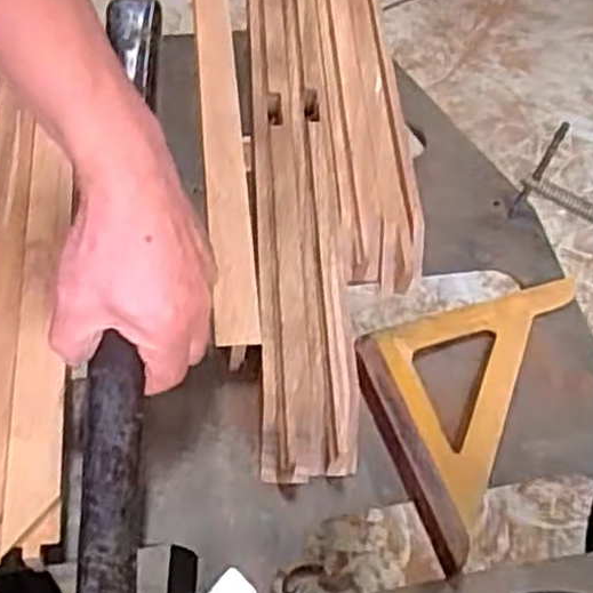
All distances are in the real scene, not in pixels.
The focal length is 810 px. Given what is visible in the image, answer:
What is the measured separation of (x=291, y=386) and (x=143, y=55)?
226 mm

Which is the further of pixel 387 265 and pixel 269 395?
pixel 387 265

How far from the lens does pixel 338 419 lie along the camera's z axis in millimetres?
483

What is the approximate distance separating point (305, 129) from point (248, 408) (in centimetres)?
20.7

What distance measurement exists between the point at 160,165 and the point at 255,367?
16.6cm

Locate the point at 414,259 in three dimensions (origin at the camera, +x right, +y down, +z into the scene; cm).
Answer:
(7.8, -2.6, 54.6)

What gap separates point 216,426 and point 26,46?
25.5 cm

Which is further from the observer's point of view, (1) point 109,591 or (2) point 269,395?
(2) point 269,395

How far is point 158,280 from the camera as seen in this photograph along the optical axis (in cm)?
41.6

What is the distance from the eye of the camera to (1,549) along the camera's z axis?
437 millimetres

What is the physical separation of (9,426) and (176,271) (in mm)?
136

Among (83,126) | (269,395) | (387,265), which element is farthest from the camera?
(387,265)

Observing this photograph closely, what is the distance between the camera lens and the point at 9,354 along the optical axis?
489 mm

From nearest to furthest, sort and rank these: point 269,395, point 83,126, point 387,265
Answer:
point 83,126 < point 269,395 < point 387,265

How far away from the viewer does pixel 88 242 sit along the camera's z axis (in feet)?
1.340

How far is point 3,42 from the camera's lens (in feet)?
1.244

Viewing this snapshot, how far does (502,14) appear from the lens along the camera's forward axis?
1.914 meters

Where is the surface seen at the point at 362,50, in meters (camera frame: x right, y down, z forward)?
(0.055, -0.204, 0.650)

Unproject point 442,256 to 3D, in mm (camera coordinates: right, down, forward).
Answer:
(106, -32, 597)

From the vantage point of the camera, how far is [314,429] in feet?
1.625

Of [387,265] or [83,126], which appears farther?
[387,265]

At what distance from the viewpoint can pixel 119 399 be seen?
0.441m

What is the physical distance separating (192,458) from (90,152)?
200 mm
